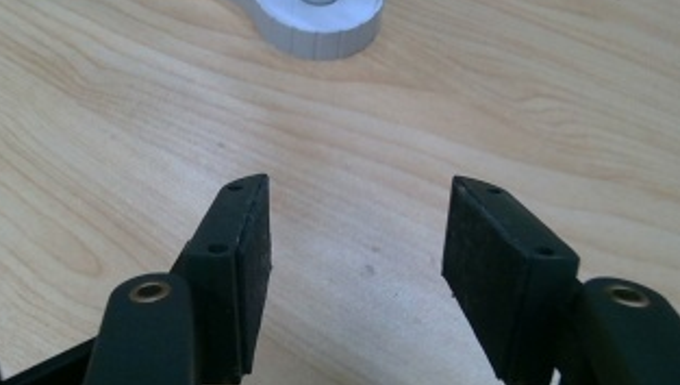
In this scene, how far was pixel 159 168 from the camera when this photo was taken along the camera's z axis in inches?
6.56

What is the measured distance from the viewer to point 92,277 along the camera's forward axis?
144mm

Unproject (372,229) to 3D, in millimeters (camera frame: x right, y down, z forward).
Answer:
(11, 13, 165)

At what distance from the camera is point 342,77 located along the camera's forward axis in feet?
0.653

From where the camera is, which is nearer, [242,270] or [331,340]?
[242,270]

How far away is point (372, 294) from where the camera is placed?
0.505ft

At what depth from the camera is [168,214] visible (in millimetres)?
158

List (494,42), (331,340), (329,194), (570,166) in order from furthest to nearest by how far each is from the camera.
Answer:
1. (494,42)
2. (570,166)
3. (329,194)
4. (331,340)

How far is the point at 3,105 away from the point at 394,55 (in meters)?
0.157

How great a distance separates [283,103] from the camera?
0.617ft

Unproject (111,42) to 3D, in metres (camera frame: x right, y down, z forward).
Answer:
(-0.095, -0.063, 0.193)

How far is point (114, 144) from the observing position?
16.9 centimetres

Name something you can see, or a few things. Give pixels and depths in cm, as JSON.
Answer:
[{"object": "white stand", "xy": [318, 29], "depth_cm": 19.1}]

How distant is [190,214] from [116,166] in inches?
1.32

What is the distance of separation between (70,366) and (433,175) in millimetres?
140

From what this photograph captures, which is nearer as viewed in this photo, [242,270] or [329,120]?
[242,270]

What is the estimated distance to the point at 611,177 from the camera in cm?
19.1
